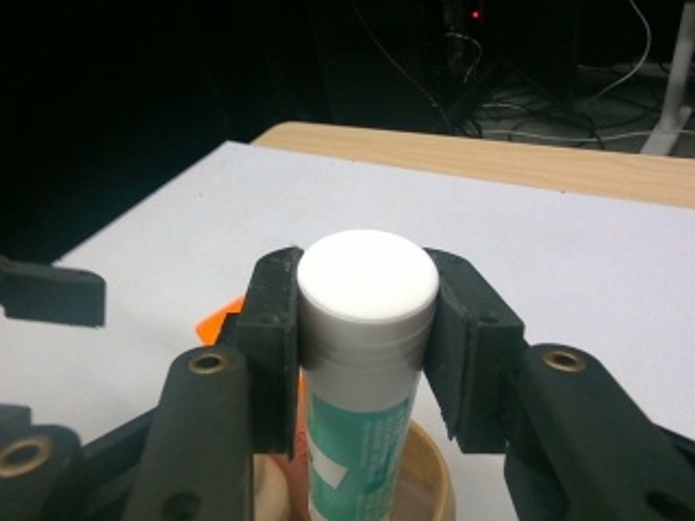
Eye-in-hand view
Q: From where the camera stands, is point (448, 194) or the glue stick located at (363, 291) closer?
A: the glue stick located at (363, 291)
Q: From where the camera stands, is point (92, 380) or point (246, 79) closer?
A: point (92, 380)
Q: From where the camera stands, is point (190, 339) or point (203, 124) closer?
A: point (190, 339)
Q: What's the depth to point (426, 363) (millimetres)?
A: 95 millimetres
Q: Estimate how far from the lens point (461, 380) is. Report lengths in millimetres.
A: 78 millimetres
